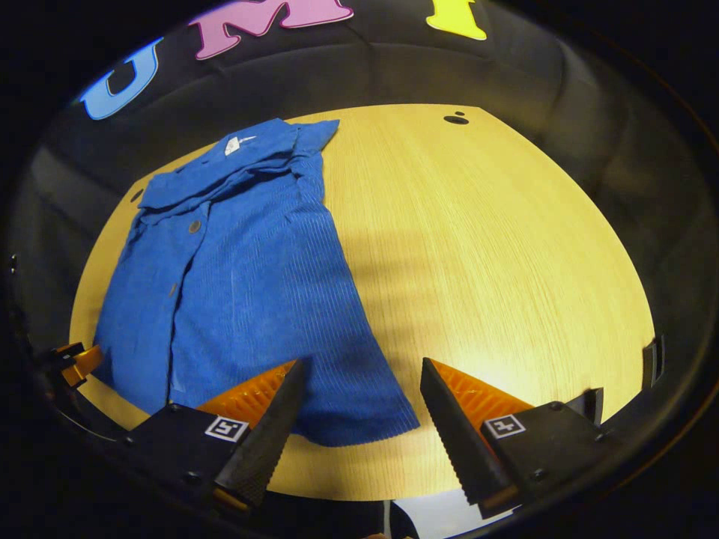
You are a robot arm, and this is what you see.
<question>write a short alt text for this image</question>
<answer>a fisheye view of a gripper over a blue button-up garment on a wooden table.</answer>
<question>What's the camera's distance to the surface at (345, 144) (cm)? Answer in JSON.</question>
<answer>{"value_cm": 37.4}</answer>
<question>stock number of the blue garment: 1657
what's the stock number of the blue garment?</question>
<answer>it's 1657</answer>
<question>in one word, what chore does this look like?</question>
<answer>folding</answer>
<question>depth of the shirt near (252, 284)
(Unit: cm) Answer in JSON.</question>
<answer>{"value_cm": 22.7}</answer>
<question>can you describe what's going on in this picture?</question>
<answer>a blue ribbed garment with buttons is laid out on a light wooden table, with its top part folded over. two black and orange gripper fingers with square markers reach in from the bottom of the fisheye view. behind the table there's a dark backdrop with some big colorful letters on it.</answer>
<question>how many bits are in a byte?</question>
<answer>eight bits</answer>
